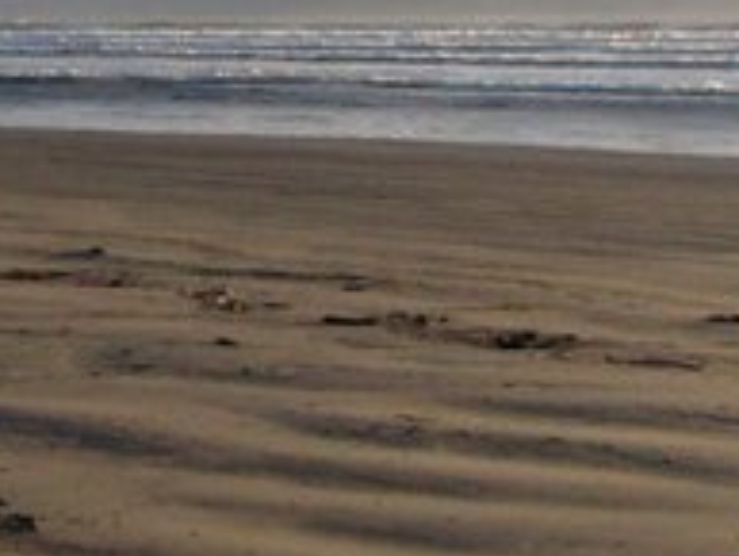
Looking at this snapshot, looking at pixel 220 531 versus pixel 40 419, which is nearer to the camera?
pixel 220 531

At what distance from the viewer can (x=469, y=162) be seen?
62.6 ft

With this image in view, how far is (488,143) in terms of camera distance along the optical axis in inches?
869

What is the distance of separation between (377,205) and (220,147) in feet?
20.9

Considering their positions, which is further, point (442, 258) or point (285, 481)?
point (442, 258)

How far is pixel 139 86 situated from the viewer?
34800 mm

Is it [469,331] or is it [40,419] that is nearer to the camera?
[40,419]

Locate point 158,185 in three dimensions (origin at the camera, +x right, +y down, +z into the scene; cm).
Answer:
(-153, -67, 1649)

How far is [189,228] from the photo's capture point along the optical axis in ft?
42.3

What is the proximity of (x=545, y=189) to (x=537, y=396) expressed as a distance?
9589 mm

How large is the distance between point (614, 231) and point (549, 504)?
7853 mm

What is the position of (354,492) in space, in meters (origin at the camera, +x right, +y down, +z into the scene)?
(-0.04, 0.50, 5.41)

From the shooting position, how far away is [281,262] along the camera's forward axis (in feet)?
35.4

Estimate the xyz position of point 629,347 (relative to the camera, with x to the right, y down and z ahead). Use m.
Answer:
(0.89, 0.23, 7.86)

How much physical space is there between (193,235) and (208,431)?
248 inches

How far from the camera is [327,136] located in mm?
23262

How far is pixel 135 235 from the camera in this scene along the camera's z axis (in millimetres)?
12190

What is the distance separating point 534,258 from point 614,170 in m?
6.75

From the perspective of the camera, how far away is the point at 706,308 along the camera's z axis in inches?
360

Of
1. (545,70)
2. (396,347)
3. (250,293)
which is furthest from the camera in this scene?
(545,70)

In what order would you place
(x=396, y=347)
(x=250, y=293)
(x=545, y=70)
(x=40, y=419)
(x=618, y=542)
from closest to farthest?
(x=618, y=542), (x=40, y=419), (x=396, y=347), (x=250, y=293), (x=545, y=70)

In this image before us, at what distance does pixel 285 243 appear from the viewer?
469 inches

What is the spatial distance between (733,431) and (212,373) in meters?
1.67
